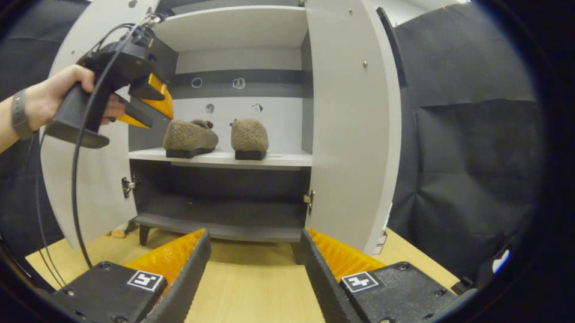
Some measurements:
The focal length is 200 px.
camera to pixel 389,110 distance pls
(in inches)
5.7 in

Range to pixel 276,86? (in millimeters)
622 mm

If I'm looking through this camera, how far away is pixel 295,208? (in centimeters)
56.1 cm

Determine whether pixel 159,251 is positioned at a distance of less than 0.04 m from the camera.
no

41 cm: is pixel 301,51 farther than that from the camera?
yes

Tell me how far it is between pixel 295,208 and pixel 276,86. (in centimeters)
46.4 cm

